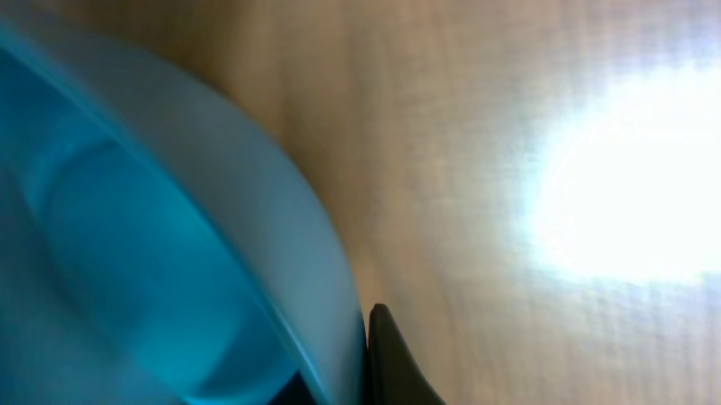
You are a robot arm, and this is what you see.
> From the camera, how far is point (464, 59)? A rough figure will do. Say it as you would aloud.
Nine centimetres.
> how far is point (261, 53) from point (432, 303) in real life
A rough figure will do. Say it as you would aloud.
Nine centimetres.
> Along the viewing direction, how far away is point (432, 303)? A rough figure will do. Say it as you would aloud.
Twelve centimetres.
> In this picture, how far from the camera is point (161, 241)? A rough figure will do. Say it as you would aloud.
Twelve centimetres.
> Along the viewing direction, how far away is point (347, 210)? A rough figure will do. Say it as you would aloud.
Eleven centimetres.
> Compute the depth of point (513, 201) in camera coordinates. A rough figure will do. Say it as you would aloud.
Eleven centimetres.
> Depth order question: does point (62, 277) come after point (261, 53) going away from the camera?
Yes.
